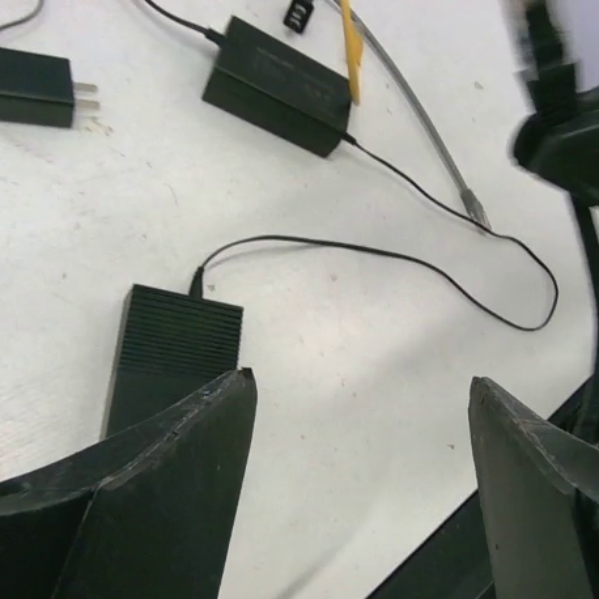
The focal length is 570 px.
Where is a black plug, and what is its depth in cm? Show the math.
Pixel: (25, 84)
Opposite edges: (32, 123), (39, 55)
Size in the image = sqrt((39 - 32)**2 + (123 - 55)**2) = 68 px
Actual size ~ 3.9 cm
Depth = focal length * actual size / size in the image = 570 * 3.9 / 68 = 32.7 cm
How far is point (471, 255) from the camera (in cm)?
51.3
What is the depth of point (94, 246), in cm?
33.9
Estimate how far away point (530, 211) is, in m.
0.584
